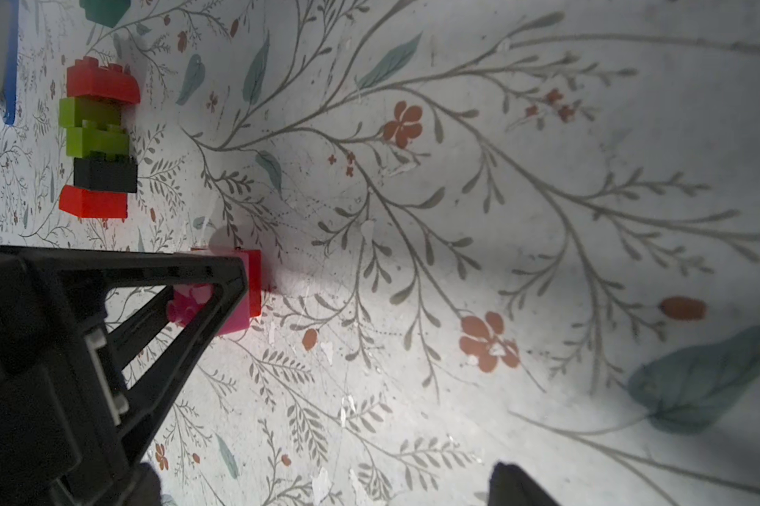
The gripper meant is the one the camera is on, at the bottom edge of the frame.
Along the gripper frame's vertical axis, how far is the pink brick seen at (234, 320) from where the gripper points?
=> 2.1 cm down
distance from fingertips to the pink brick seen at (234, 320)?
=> About 10.5 cm
